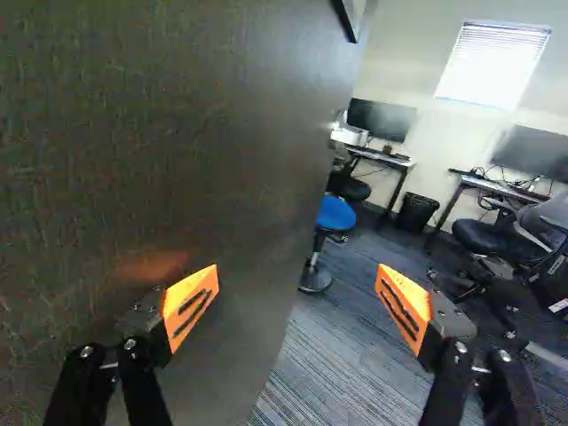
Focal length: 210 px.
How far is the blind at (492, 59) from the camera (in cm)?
171.8
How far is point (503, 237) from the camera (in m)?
1.351
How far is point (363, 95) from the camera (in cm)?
255.2
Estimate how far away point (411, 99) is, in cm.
228.9
